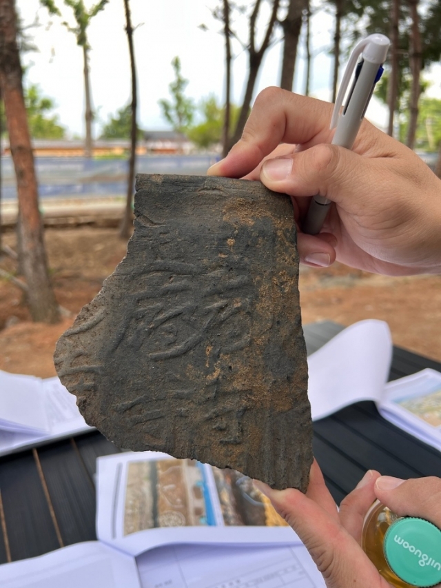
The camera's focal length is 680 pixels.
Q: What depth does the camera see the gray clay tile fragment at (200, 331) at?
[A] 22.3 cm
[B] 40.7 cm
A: B
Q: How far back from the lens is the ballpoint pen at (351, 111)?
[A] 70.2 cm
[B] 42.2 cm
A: B
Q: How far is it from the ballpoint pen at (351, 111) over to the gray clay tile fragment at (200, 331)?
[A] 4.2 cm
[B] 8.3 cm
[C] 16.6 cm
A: C
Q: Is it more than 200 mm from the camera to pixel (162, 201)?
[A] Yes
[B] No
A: A
